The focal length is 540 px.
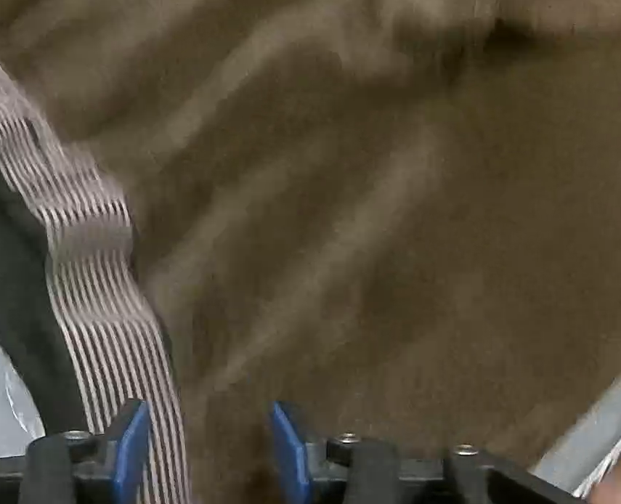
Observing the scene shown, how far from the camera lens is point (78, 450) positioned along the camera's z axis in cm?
9.3

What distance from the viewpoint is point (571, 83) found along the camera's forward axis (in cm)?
41.7

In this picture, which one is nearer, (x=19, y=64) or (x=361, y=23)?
(x=19, y=64)

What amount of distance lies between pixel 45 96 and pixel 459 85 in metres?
0.263

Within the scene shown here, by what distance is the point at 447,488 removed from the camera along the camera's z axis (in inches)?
3.57

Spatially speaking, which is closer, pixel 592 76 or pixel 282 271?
pixel 282 271

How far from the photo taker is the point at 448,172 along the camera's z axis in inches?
12.44

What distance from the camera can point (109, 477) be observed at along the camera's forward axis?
86 mm

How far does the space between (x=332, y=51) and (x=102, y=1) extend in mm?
144

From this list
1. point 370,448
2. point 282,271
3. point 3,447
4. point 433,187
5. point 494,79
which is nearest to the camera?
point 370,448

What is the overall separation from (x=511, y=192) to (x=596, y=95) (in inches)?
7.54

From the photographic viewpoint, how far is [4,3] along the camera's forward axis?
0.867 ft

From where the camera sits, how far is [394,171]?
30.0 cm

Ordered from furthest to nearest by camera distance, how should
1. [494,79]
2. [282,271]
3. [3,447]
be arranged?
[494,79]
[282,271]
[3,447]

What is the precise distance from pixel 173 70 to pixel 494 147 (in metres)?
0.205

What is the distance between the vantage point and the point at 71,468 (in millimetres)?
85

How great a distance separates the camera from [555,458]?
0.265 m

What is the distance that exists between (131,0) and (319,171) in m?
0.159

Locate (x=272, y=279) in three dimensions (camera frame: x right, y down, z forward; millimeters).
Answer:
(-17, 12, 247)

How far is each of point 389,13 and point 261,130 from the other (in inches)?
6.02

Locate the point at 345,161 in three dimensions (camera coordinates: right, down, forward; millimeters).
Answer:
(19, -48, 291)

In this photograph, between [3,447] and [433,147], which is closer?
[3,447]

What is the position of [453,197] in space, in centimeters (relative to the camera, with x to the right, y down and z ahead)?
(8.3, -3.1, 30.9)
